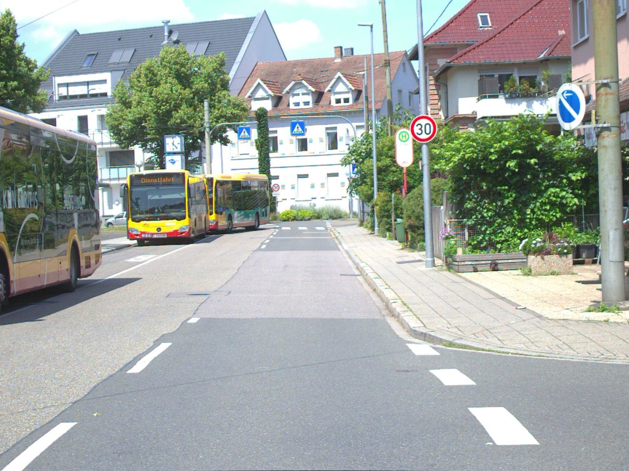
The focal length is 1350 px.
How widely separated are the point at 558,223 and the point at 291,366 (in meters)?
16.3

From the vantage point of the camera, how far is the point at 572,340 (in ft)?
48.5

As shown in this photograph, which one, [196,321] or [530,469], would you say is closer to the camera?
[530,469]

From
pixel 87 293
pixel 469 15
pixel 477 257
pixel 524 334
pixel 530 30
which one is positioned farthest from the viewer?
pixel 469 15

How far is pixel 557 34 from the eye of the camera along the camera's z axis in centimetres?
6115

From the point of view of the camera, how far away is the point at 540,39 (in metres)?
61.0

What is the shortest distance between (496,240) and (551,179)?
67.1 inches

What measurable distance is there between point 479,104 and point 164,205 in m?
14.8

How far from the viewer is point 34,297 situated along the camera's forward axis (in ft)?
81.0

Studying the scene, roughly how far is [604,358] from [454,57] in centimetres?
5213

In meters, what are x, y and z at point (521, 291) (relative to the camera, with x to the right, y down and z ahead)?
(3.28, 0.89, 21.31)

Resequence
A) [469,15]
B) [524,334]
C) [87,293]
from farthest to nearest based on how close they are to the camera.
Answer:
[469,15] > [87,293] > [524,334]

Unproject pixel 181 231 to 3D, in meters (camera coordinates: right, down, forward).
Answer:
(-5.33, -0.16, 53.97)

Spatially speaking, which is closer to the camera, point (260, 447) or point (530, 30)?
point (260, 447)

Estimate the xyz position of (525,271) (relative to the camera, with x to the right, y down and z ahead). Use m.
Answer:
(4.17, 0.70, 26.63)

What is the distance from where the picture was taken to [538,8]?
62619 millimetres

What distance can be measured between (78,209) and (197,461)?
18.6m

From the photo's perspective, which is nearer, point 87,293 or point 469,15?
point 87,293

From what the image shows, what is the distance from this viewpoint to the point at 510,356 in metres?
14.0

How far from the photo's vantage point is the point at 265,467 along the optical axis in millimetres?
7711

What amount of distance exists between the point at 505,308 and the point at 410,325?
1.52m

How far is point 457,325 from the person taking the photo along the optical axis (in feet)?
54.8

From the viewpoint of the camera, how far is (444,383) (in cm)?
1128
